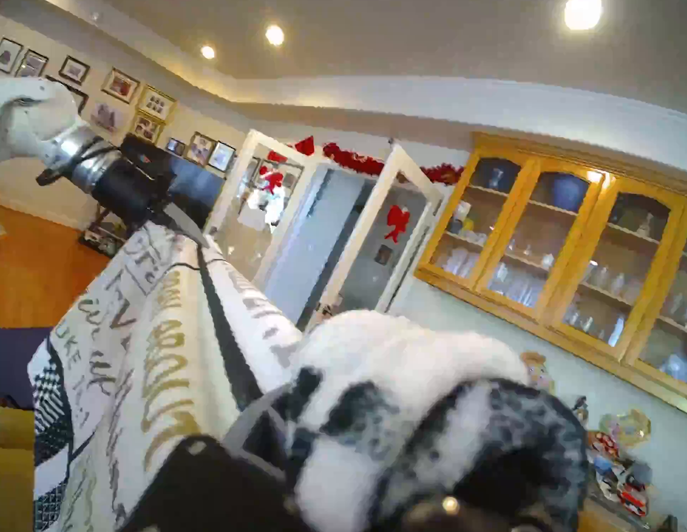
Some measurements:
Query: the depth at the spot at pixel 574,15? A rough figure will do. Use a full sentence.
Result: The spot at pixel 574,15 is at a depth of 53 inches.
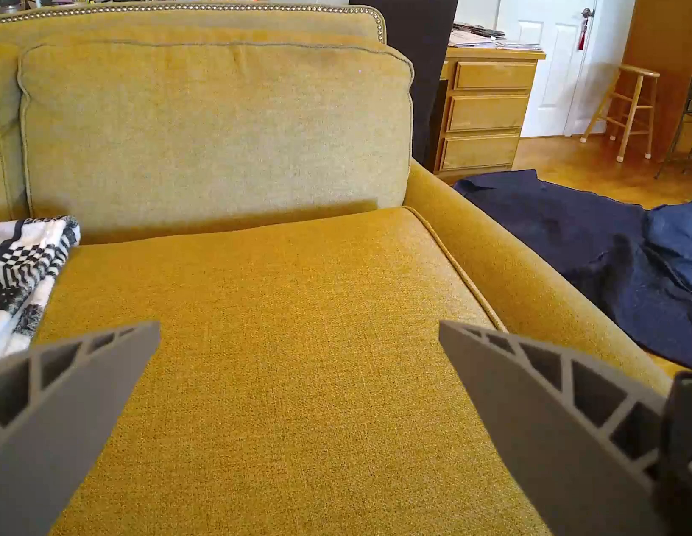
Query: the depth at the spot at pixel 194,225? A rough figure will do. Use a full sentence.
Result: The spot at pixel 194,225 is at a depth of 23 inches.
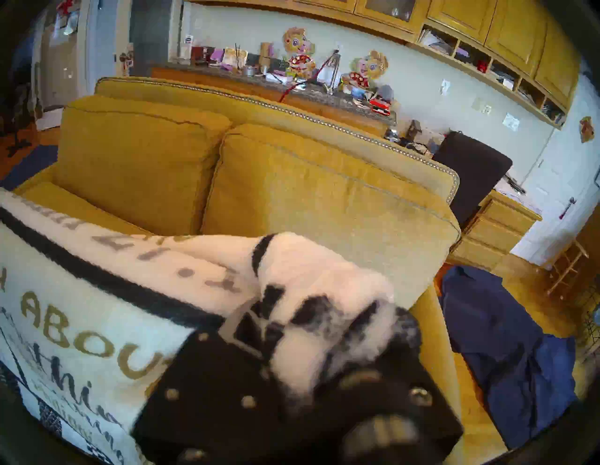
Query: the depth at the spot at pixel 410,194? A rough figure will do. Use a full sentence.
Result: The spot at pixel 410,194 is at a depth of 21 inches.
